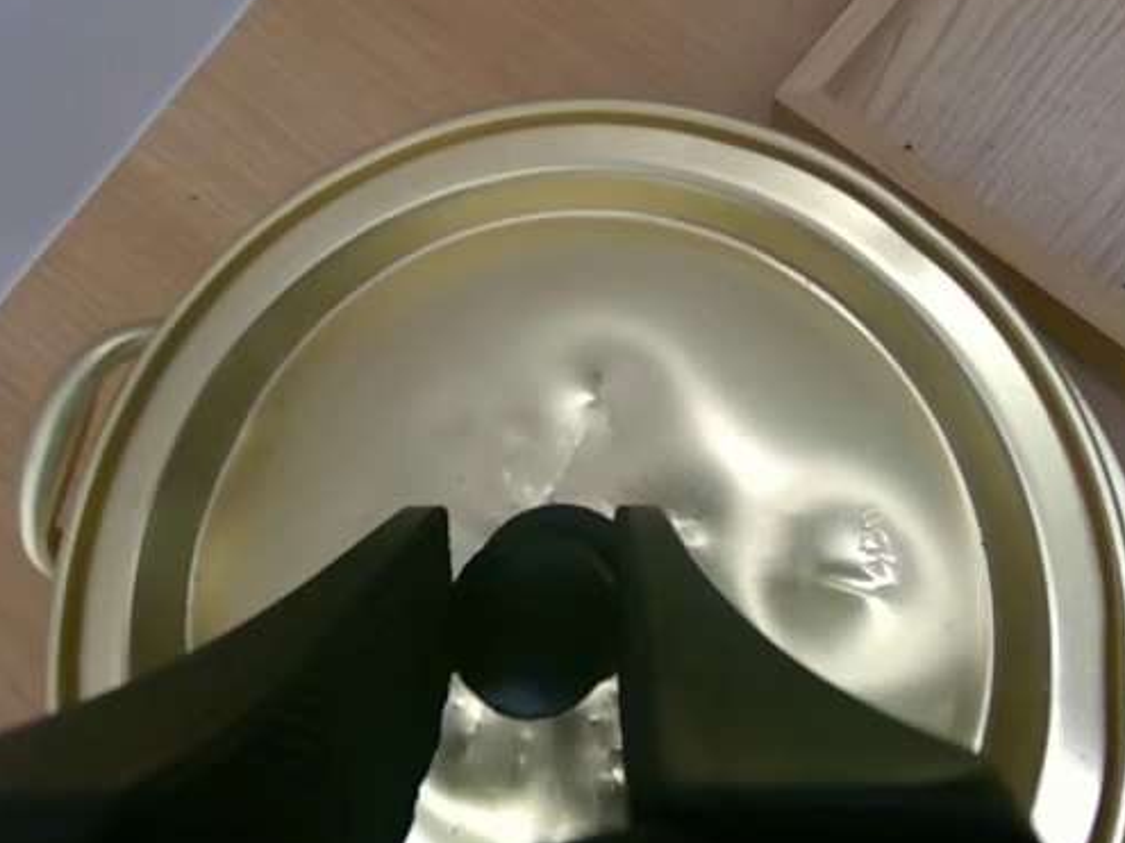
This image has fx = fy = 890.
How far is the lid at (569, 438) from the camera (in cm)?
14.4
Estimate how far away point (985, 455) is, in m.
0.144
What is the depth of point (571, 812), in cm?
13.4
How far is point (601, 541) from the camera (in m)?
0.120
